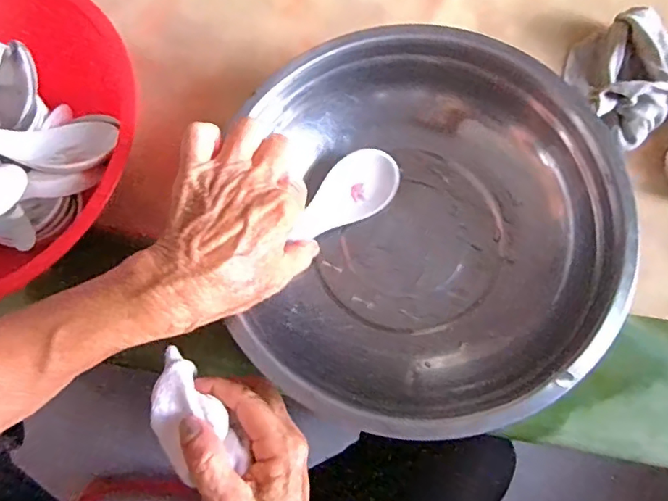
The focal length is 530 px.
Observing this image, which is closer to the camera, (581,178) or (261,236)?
(261,236)

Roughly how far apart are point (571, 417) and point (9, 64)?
1.476ft

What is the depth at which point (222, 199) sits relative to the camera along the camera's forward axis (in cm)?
29.4

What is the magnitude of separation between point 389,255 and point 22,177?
0.859ft

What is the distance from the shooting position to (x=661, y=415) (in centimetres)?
36.4

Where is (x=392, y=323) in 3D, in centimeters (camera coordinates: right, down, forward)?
(4.1, 5.2, 38.2)

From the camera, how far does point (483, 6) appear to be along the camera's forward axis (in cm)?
44.2

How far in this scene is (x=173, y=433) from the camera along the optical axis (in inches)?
12.16

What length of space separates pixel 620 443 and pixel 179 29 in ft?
1.532

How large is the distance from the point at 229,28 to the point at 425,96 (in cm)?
18.7

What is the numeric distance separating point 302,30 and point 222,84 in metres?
0.083

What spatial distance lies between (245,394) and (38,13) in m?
0.304

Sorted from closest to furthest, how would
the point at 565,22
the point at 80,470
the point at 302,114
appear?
1. the point at 302,114
2. the point at 565,22
3. the point at 80,470

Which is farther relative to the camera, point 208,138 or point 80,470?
point 80,470

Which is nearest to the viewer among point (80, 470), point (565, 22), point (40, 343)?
point (40, 343)

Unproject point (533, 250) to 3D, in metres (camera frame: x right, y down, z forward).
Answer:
(0.142, 0.000, 0.382)

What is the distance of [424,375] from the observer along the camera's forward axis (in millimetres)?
340

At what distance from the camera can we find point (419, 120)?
0.400 m

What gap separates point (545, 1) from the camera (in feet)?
1.449

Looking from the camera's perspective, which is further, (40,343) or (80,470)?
(80,470)

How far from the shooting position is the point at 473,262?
396 mm

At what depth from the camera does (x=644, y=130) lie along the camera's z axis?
1.293ft

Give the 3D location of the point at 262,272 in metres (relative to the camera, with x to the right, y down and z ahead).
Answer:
(-0.040, 0.012, 0.297)
